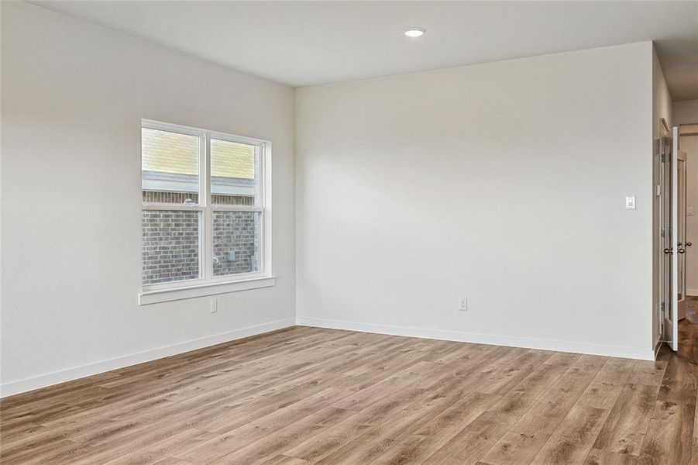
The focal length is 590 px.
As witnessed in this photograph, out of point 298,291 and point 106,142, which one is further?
point 298,291

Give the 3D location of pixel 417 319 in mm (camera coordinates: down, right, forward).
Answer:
(880, 696, 5996)

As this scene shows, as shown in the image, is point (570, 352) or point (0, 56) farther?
point (570, 352)

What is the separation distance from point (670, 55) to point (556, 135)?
1.28 meters

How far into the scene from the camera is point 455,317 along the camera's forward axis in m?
5.79

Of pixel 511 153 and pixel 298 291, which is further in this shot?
pixel 298 291

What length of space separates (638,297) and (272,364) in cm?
311

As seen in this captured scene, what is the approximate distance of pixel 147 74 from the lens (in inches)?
193

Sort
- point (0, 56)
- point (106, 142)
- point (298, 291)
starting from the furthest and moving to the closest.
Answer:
point (298, 291) → point (106, 142) → point (0, 56)

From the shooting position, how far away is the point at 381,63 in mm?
5543

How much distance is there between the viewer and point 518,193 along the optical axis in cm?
547

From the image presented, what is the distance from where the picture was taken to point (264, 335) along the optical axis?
6.05m

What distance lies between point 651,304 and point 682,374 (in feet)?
2.23

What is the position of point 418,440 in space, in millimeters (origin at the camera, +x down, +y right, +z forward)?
(1094, 367, 3123)

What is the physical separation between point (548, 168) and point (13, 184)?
4.26 m

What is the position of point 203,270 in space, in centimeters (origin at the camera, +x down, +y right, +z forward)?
(36, -137, 557)

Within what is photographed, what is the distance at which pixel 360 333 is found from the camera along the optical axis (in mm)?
6188

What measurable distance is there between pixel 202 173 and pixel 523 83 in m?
3.07

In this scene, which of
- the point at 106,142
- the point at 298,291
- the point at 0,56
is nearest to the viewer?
the point at 0,56

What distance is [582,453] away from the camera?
115 inches

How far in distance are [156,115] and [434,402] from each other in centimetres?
321

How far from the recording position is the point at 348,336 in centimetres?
602

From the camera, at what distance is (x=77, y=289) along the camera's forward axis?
436 cm
